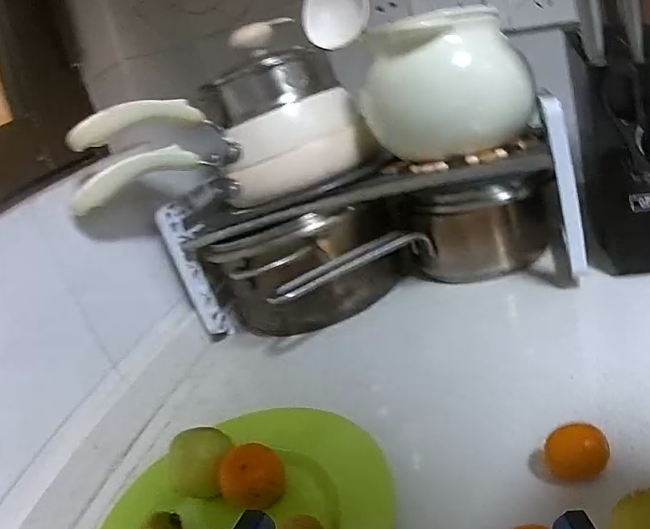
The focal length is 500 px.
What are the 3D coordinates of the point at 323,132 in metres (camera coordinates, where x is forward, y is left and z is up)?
(0.467, 0.005, 0.127)

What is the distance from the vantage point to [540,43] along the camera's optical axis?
1.660 ft

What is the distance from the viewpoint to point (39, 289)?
0.394 metres

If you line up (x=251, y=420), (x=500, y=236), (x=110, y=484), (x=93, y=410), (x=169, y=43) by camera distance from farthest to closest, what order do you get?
(x=169, y=43)
(x=500, y=236)
(x=93, y=410)
(x=110, y=484)
(x=251, y=420)

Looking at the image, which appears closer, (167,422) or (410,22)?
(410,22)

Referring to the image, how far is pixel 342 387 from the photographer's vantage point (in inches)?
15.24

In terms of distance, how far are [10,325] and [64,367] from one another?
0.068 m

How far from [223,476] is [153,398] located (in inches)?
8.77

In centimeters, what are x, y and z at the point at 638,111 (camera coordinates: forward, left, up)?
(32.8, -23.7, 13.8)

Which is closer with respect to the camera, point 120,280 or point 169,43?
point 120,280

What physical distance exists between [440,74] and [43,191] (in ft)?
1.188

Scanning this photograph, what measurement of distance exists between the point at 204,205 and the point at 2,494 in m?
0.368

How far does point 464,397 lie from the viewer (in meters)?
0.323

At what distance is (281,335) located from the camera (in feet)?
1.702

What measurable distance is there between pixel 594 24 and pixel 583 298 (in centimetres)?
23.5

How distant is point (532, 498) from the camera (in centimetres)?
22.1

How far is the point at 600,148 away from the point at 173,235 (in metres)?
0.418

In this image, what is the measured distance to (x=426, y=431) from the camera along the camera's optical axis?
11.93 inches

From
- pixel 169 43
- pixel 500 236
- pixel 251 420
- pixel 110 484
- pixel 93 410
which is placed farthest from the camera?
pixel 169 43

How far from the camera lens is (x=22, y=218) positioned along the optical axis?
38.9 centimetres

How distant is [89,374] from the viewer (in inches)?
16.70

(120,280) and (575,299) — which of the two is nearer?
(575,299)

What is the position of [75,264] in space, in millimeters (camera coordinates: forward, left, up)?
(437, 241, 13)
